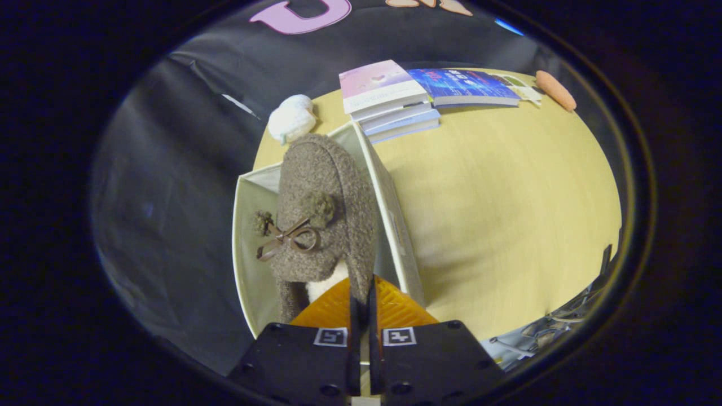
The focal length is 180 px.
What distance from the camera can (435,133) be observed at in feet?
1.098

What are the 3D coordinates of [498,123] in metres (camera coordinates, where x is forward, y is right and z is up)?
(0.292, 0.300, 0.226)

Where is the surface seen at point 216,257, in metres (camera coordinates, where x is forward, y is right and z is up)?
(0.437, -0.486, -0.179)

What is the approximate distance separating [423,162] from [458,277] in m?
0.238

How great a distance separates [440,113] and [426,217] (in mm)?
283

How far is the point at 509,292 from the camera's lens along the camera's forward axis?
199 millimetres

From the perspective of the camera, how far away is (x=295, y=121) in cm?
41.0

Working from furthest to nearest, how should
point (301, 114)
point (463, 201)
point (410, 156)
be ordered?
point (301, 114), point (410, 156), point (463, 201)

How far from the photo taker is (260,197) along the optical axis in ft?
0.878

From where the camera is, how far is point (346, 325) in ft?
0.252

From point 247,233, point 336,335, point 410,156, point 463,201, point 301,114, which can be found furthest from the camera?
point 301,114

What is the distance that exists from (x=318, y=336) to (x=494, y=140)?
1.405ft

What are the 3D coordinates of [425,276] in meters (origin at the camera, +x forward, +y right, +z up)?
(0.262, 0.092, -0.118)

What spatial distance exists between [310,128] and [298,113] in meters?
0.066

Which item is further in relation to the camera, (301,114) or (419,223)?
(301,114)

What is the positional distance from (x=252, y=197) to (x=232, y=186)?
456 millimetres

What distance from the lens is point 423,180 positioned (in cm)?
31.4

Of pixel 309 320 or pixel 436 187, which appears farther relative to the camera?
pixel 436 187

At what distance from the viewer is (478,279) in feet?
0.751

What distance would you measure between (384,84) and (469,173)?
271mm

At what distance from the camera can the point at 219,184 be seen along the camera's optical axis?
504 millimetres

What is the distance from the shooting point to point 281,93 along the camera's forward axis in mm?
585

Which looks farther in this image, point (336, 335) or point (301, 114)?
point (301, 114)
